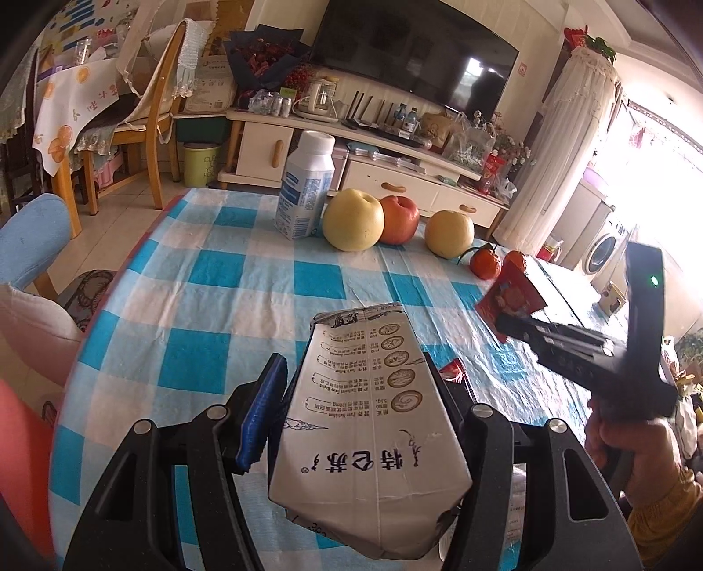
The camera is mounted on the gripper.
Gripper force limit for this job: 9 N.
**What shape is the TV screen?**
A wide rectangle

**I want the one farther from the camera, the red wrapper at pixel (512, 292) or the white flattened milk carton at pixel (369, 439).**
the red wrapper

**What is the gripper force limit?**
The gripper force limit is 9 N.

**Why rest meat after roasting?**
Resting helps the meat keep its juices when it is cut.

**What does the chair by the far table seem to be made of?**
Its frame seems to be made of wood.

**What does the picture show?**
A black gripper holds a white carton over a table with fruit and a bottle, in a living room with a TV, while a hand on the right holds another black tool.

